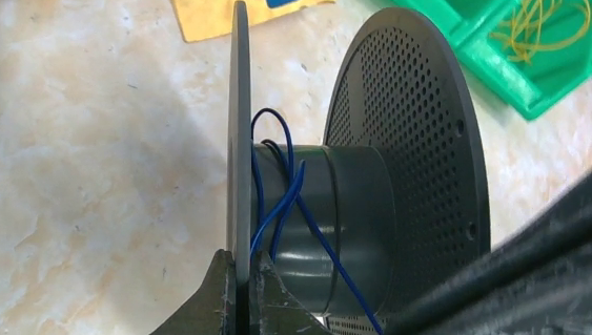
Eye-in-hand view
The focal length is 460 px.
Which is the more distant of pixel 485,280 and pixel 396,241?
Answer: Pixel 396,241
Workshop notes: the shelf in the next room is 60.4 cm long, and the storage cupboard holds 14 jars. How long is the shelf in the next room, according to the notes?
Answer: 60.4 cm
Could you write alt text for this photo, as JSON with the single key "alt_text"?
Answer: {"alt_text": "Close-up of a dark spool with loose blue cord, above a pale mottled surface with a green container in the corner"}
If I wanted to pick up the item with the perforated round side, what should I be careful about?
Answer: Grip it firmly and avoid snagging the loose cord
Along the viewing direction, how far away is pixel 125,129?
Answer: 33.5 cm
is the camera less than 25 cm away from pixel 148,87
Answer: Nope
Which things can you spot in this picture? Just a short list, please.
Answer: Spool, blue cord, green container, yellow strands, yellow-orange item, gripper
